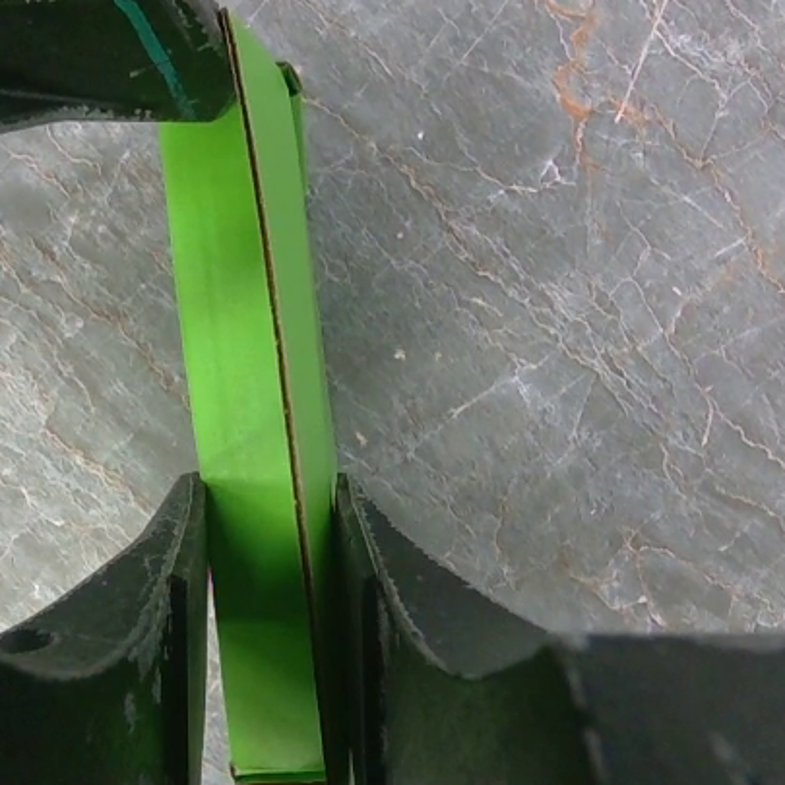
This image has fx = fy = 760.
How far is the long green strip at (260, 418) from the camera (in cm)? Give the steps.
Actual span ≈ 11.7 cm
Edges: (226, 114), (302, 784)
Span in the image = √((302 - 226)² + (784 - 114)²) = 674 px
Distance = focal length · actual span / span in the image = 760 · 11.7 / 674 = 13.2 cm
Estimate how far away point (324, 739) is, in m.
0.130
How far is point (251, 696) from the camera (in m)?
0.134
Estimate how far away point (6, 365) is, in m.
0.212
